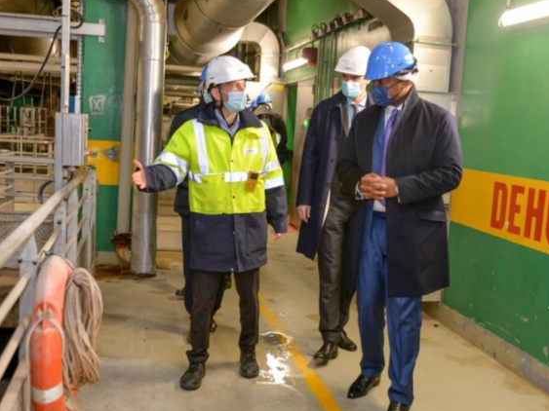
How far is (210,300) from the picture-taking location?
3908mm

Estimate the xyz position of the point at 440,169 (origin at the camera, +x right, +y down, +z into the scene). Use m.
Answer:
(0.83, -0.18, 3.34)

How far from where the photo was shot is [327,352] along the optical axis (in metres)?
4.43

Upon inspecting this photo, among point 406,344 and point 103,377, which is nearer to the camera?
point 406,344

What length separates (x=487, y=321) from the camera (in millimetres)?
4868

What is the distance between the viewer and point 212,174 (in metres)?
3.81

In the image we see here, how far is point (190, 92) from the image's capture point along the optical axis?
1629 cm

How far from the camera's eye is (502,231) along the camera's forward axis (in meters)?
4.72

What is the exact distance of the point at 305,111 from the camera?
10.0 metres

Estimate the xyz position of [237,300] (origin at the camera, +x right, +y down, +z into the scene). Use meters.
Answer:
(-0.33, 0.85, 5.95)

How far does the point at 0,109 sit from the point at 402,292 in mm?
14021

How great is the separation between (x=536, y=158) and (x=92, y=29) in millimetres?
3693

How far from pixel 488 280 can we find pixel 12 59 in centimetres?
856

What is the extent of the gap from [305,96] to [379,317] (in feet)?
22.3

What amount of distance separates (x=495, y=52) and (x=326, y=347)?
8.11 feet

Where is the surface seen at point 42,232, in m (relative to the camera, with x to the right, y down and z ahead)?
(-1.76, 0.21, 5.16)

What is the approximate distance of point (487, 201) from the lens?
4959 mm

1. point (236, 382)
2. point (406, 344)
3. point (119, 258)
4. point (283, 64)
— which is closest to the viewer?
point (406, 344)

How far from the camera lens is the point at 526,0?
453 cm

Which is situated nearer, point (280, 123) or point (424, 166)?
point (424, 166)

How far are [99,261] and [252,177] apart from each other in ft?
12.4

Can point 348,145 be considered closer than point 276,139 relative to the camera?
Yes

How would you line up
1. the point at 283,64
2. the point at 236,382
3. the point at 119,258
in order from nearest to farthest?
the point at 236,382
the point at 119,258
the point at 283,64
